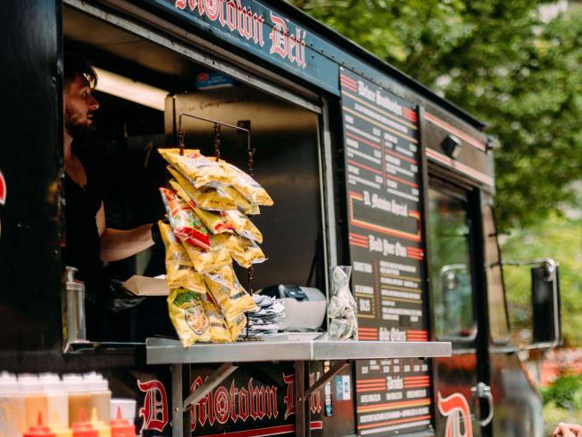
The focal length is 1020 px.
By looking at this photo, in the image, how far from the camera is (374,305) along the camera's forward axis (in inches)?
184

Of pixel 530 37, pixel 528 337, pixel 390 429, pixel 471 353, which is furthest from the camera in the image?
pixel 528 337

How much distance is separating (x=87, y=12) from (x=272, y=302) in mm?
1277

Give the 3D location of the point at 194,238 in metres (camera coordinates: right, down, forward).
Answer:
(-0.30, 0.06, 3.16)

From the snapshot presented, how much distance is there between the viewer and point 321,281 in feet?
14.6

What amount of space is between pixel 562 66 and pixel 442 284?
11.1 meters

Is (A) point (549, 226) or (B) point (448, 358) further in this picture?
(A) point (549, 226)

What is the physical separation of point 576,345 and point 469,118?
26.3m

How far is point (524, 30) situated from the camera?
610 inches

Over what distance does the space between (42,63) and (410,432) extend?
2.85 m

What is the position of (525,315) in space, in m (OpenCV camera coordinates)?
(6.85, 2.84, 29.49)

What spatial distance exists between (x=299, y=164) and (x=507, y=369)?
2623 mm

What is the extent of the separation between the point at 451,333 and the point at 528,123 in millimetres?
10529

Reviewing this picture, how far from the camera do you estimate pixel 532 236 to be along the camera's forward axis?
105ft

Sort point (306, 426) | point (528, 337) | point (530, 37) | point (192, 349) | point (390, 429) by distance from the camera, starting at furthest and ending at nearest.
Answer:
point (528, 337) → point (530, 37) → point (390, 429) → point (306, 426) → point (192, 349)

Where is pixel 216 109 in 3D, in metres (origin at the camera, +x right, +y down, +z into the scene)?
(-0.33, -0.48, 4.56)

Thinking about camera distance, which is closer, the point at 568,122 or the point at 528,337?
the point at 568,122

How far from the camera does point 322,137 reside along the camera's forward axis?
4.52 metres

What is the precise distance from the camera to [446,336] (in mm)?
5780

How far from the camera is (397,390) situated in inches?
189

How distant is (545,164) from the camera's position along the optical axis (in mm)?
16416

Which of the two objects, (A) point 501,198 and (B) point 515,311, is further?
(B) point 515,311

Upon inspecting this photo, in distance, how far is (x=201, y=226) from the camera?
3.21 metres
